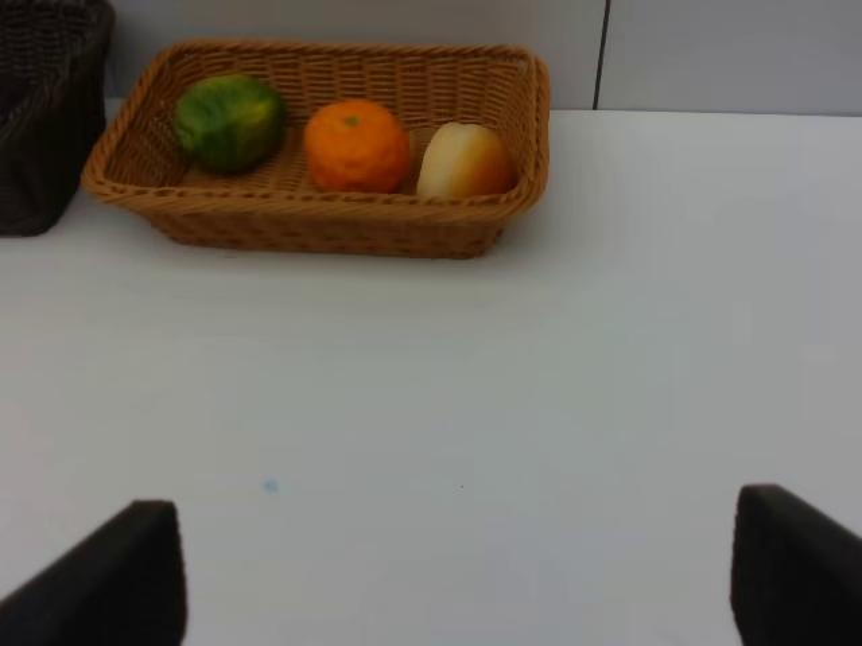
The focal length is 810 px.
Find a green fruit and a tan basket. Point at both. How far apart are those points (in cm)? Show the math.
Green fruit: at (230, 121), depth ≈ 56.4 cm
Tan basket: at (325, 222), depth ≈ 51.6 cm
Gap across the image ≈ 10.4 cm
Depth gap = 56.4 - 51.6 = 4.8 cm
Total distance = √(gap across the image² + depth gap²) = √(10.4² + 4.8²) = 11.5 cm
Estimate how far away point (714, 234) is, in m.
0.557
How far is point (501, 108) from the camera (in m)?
0.620
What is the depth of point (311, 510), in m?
0.425
